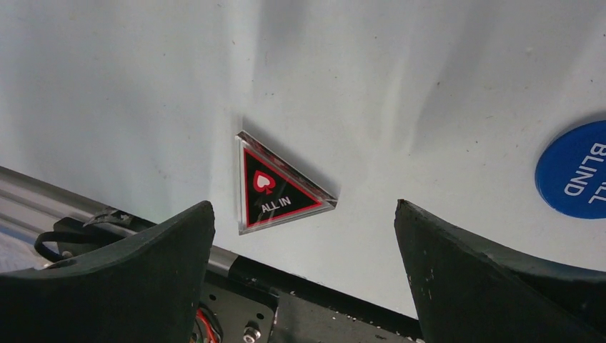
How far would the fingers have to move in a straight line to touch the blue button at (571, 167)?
approx. 125 mm
